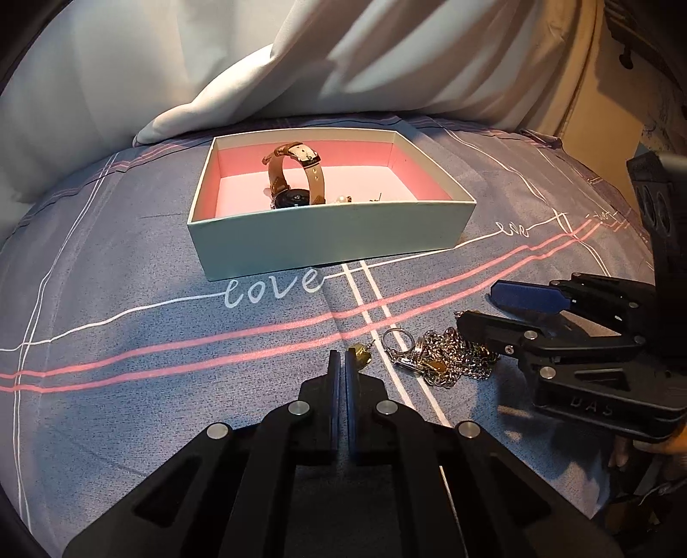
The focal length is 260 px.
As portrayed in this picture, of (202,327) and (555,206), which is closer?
(202,327)

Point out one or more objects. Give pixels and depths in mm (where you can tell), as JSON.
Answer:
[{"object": "brown-strapped watch", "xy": [296, 180], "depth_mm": 245}, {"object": "small gold earring", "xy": [361, 354]}]

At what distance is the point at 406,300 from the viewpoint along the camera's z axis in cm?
16.8

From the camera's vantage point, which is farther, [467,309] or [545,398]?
[467,309]

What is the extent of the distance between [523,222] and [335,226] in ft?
0.762

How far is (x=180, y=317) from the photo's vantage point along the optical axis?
5.28 inches

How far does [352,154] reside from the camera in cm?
26.5

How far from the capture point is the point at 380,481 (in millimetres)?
94

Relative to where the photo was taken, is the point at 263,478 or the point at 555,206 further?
the point at 555,206

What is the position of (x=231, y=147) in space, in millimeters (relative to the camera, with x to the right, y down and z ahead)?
(-111, -139, 216)

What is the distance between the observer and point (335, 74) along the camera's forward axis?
263mm

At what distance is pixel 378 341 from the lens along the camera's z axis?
0.148 metres

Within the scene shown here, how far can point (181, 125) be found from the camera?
269mm

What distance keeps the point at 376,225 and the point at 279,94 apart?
29.7 centimetres

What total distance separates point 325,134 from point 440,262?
17.2 centimetres

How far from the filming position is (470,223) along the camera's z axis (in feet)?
0.743

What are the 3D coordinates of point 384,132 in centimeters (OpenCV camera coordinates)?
(4.4, -17.2, 25.1)

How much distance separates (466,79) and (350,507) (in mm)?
607
